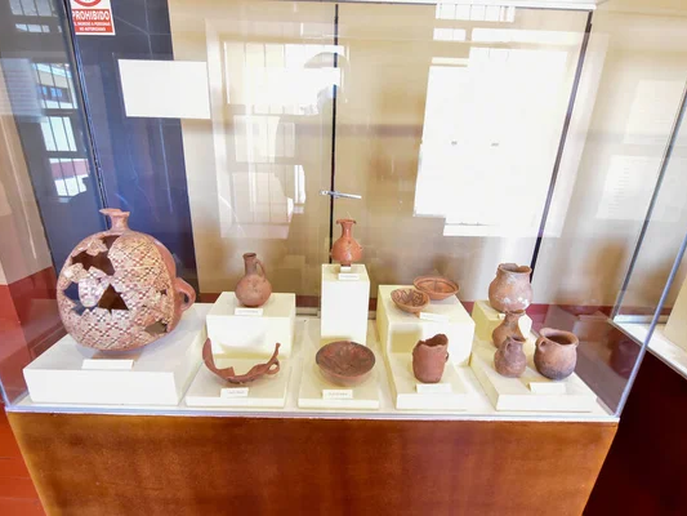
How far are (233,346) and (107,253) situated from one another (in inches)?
17.5

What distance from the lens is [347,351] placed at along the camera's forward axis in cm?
106

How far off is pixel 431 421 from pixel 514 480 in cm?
32

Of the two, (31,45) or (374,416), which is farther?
(31,45)

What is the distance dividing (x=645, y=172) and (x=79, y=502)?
2130 mm

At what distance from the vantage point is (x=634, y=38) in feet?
3.86

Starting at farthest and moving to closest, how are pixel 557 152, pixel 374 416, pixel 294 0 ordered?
pixel 557 152 → pixel 294 0 → pixel 374 416

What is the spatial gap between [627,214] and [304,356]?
133 cm

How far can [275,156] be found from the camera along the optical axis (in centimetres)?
125

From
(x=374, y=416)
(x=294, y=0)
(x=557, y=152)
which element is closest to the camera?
(x=374, y=416)

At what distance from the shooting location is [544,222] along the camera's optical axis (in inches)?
54.8

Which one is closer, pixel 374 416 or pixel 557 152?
pixel 374 416

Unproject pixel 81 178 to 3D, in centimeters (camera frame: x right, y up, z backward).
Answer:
(-103, 31, -129)

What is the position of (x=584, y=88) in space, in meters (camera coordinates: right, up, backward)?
(0.88, 0.62, -1.25)

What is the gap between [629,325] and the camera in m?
1.23

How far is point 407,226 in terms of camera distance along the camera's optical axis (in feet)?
4.54

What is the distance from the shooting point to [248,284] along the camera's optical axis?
3.45 feet

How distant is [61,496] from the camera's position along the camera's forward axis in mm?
933

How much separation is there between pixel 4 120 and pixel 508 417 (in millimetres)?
2021

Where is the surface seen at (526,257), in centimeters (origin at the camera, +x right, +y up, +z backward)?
(77, 0, -144)

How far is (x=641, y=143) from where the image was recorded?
123cm

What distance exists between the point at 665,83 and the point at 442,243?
2.95 ft

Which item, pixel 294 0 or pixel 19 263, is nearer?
pixel 294 0
